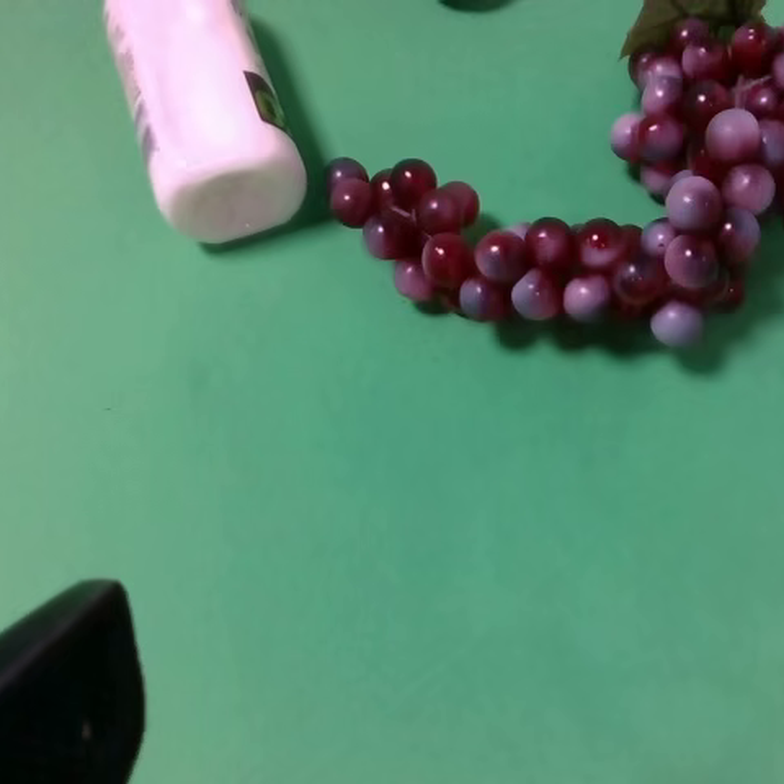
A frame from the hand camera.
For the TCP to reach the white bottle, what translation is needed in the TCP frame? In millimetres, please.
94 mm left, 20 mm up and 222 mm forward from the fingertips.
